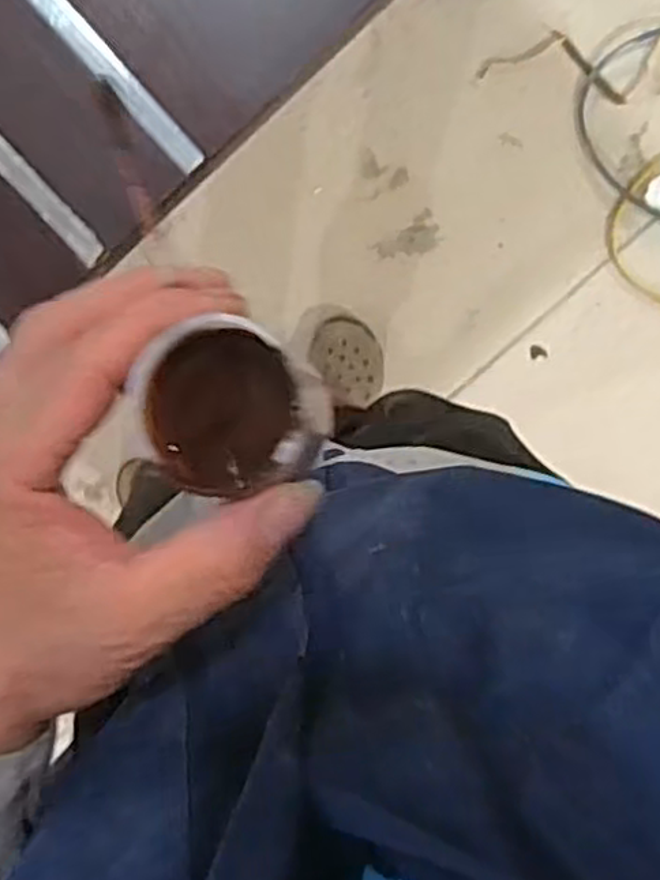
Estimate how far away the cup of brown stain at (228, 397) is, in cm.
25.0
